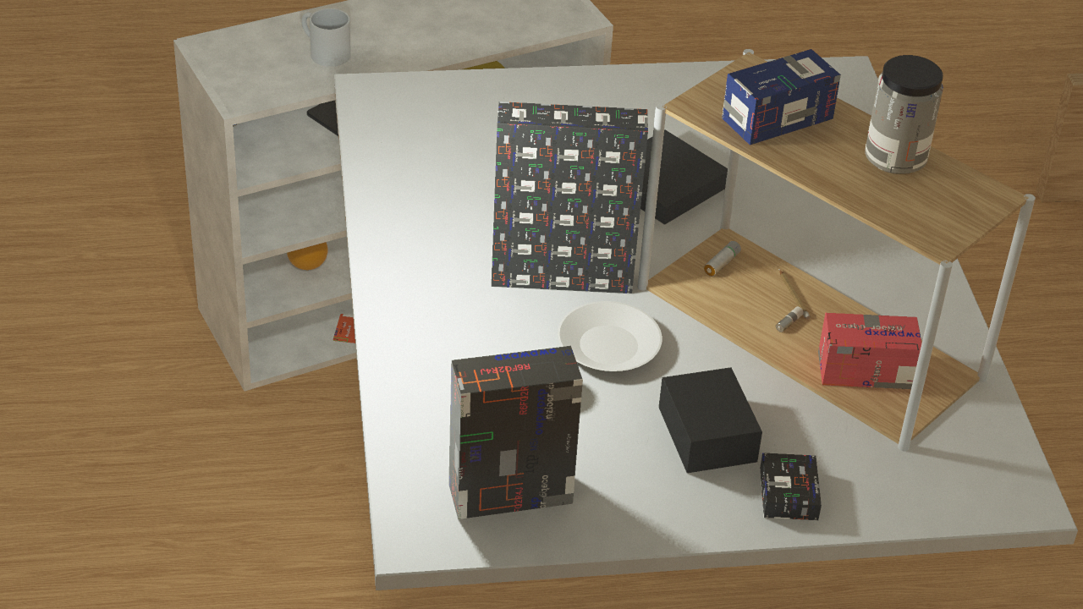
Width of the box located at (568,196) please. [feet]
=> 0.7 ft
Determine the physical width of the jar located at (904,114). [feet]
=> 0.3 ft
How long is the jar located at (904,114) physically (feet)?
=> 0.5 ft
